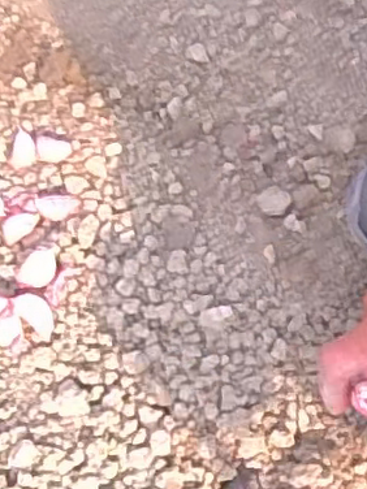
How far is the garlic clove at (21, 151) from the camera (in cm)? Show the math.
Edge pixels: (19, 128), (19, 169)
True size ≈ 2.9 cm
Apparent size = 169 − 128 = 41 px
Focal length ≈ 800 px
Distance from the camera = focal length × true size ÷ apparent size = 800 × 2.9 ÷ 41 = 56.6 cm
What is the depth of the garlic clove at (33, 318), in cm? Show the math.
Edge pixels: (19, 294), (49, 340)
True size ≈ 3.6 cm
Apparent size = √((49 − 19)² + (340 − 294)²) = 55 px
Distance from the camera = focal length × true size ÷ apparent size = 800 × 3.6 ÷ 55 = 52.4 cm
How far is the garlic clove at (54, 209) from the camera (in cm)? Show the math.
Edge pixels: (35, 208), (79, 204)
True size ≈ 3.1 cm
Apparent size = √((79 − 35)² + (208 − 204)²) = 44 px
Distance from the camera = focal length × true size ÷ apparent size = 800 × 3.1 ÷ 44 = 56.4 cm
